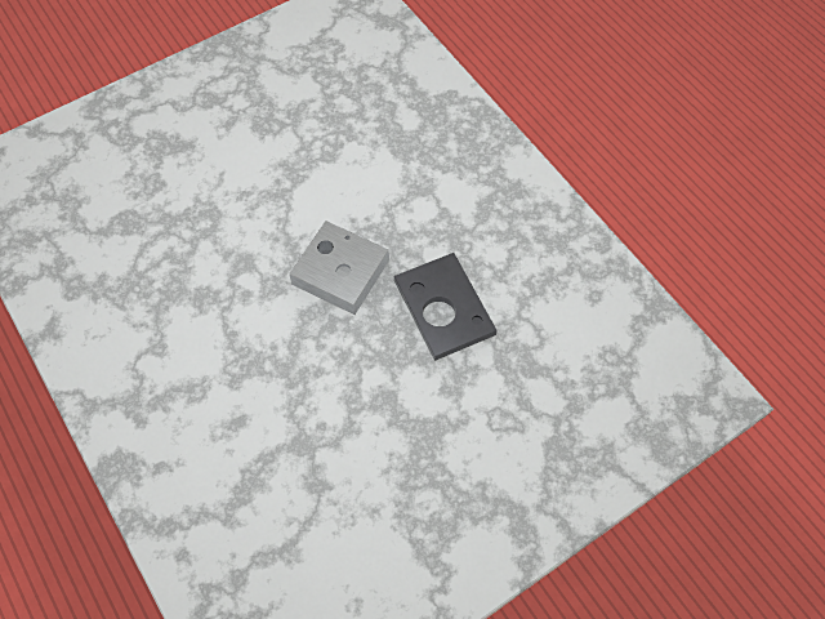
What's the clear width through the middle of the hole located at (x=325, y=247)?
21 mm
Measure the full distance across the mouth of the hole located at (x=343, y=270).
19 mm
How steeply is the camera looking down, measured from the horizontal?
63 deg
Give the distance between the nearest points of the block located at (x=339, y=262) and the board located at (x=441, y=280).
21 mm
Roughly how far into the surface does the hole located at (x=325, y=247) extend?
25 mm
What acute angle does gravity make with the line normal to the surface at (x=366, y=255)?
0 deg
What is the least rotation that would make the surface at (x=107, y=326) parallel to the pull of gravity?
90 deg
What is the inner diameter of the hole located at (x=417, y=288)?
20 mm
